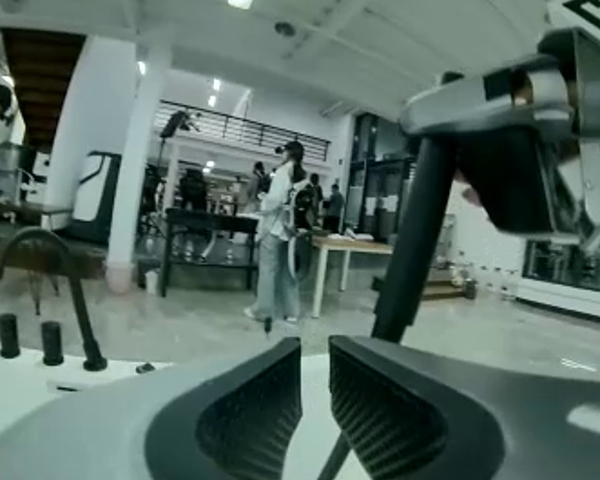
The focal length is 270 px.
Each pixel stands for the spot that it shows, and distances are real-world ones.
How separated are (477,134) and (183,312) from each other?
248.0cm

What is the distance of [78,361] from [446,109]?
29.55 inches

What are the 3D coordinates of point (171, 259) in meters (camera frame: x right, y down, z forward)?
(-1.257, 0.212, 2.564)

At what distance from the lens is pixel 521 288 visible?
12.365ft

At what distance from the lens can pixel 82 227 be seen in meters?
2.649

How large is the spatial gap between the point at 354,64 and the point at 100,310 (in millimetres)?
3668

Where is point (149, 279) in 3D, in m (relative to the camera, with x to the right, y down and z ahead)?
(-1.440, 0.405, 2.467)

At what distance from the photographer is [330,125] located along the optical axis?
6169 millimetres

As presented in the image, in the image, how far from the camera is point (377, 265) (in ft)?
13.628

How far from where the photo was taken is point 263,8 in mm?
2062

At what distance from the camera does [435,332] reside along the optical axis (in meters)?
2.604

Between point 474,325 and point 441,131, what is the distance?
3.492 metres

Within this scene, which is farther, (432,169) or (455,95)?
(432,169)

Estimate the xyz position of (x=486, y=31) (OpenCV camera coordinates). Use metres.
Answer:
(1.761, -1.916, 1.814)

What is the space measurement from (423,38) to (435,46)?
0.610 feet

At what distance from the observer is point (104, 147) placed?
9.681 ft

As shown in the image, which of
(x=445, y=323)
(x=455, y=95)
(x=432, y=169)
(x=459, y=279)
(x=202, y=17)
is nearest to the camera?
(x=455, y=95)

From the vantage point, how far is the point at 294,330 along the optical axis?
2.299 meters

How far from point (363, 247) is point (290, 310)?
3.260 ft

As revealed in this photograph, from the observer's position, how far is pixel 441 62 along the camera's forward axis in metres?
2.505

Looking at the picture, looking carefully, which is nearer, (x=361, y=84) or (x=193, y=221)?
(x=193, y=221)

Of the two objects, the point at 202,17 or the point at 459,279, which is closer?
the point at 202,17

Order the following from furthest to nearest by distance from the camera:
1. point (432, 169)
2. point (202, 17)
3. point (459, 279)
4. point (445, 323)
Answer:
point (459, 279)
point (445, 323)
point (202, 17)
point (432, 169)
